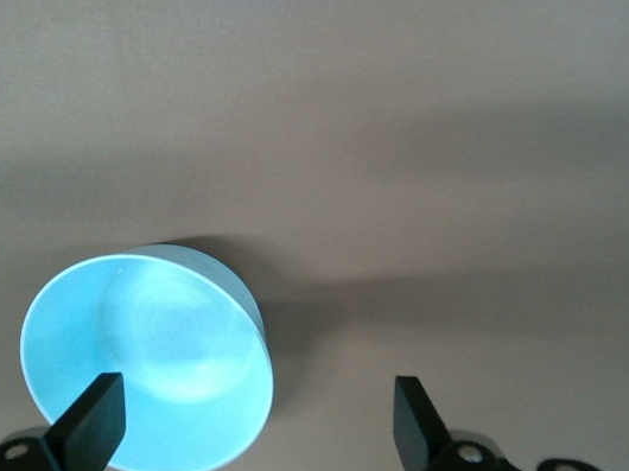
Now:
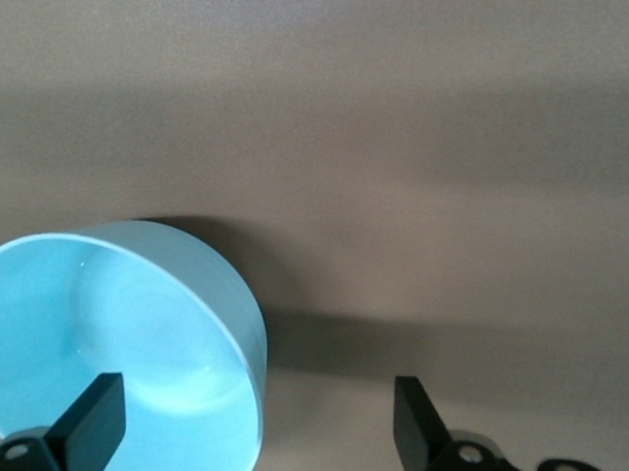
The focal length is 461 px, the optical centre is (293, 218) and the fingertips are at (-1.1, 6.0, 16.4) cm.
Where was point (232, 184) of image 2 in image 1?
[235, 208]
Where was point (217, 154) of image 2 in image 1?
[221, 187]
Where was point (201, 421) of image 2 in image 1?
[210, 404]
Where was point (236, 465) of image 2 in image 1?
[241, 437]
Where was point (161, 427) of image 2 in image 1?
[180, 413]
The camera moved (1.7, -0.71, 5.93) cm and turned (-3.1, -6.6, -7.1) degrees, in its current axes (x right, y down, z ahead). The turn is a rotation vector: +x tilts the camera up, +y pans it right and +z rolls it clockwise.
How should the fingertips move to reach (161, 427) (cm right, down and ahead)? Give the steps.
Match in image 1: (180, 413)
Lens distortion: small
Without the rotation = (180, 413) rotated by (3.1, 6.6, 7.1) degrees = (216, 369)
Parallax in y = 369 − 427 = -58 px
Pixels from centre = 369 − 218 = 151 px
Depth = (focal length × move down − pixels from centre × move ahead) / parallax = (461 × (-0.71) − 151 × 5.93) / (-58) = (-327.31 − 895.43) / (-58) = -1222.74 / (-58) = 21.1 cm
Right of the camera = (x − centre x) × depth / focal length = (161 − 293) × 21.1 / 461 = -6.0 cm
Down from the camera = (y − centre y) × depth / focal length = (427 − 218) × 21.1 / 461 = 9.6 cm
Offset = (right, down, depth) − fingertips = (-6.0, 9.6, 21.1) − (-1.1, 6.0, 16.4) = (-4.9, 3.6, 4.7) cm
If I closed now, would that point be between the fingertips? no
